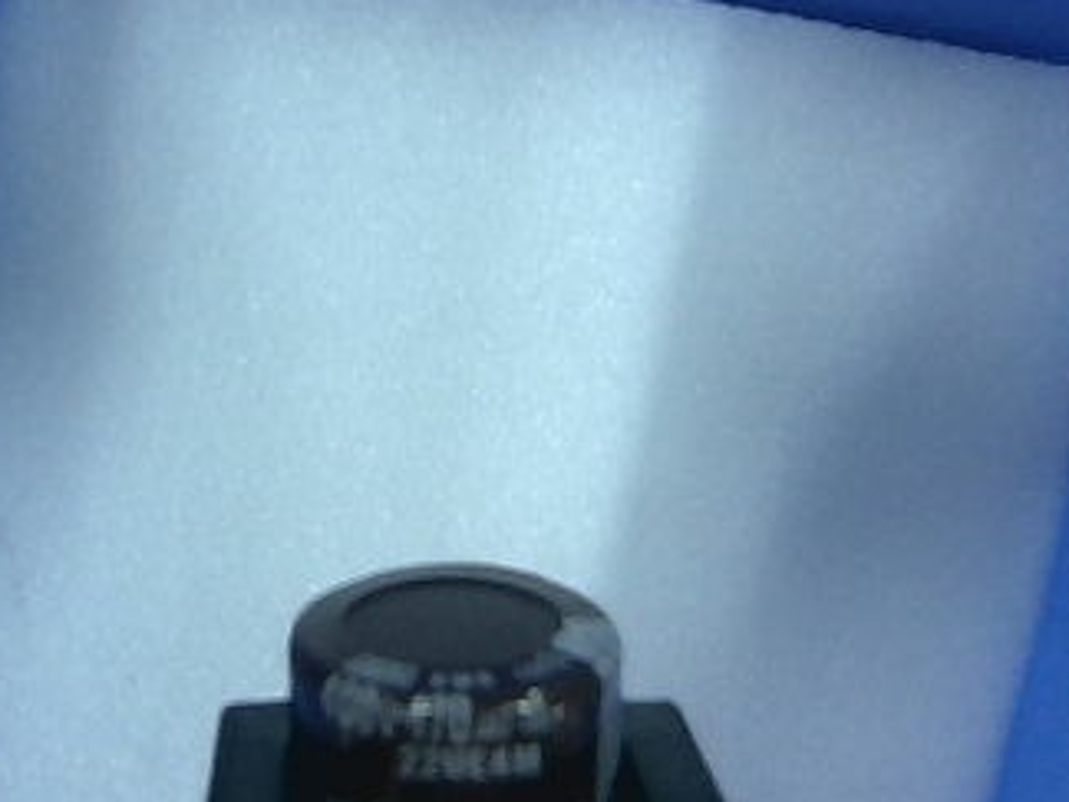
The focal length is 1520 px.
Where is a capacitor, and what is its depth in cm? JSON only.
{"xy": [453, 691], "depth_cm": 13.1}
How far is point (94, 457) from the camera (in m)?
0.245
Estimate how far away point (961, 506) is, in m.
0.254
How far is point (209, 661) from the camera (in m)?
0.250
